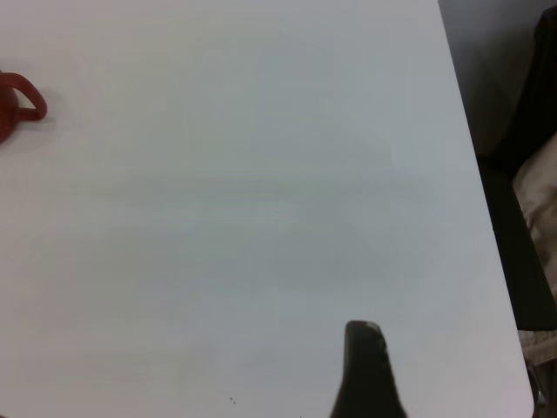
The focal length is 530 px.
Prompt: what is distance of the point at <188, 60> to the camera
A. 62.2 centimeters B. 111.1 centimeters C. 34.8 centimeters
Response: A

Prompt: what is distance of the point at <254, 281> to the camera
A. 25.9 centimeters B. 49.2 centimeters
Response: B

Prompt: what is distance of the point at <431, 27> to the camera
A. 35.4 centimeters B. 66.1 centimeters C. 123.5 centimeters
Response: B

Prompt: what is distance of the point at <552, 133> to the camera
A. 82.1 centimeters B. 211.2 centimeters C. 51.1 centimeters D. 131.7 centimeters
Response: A

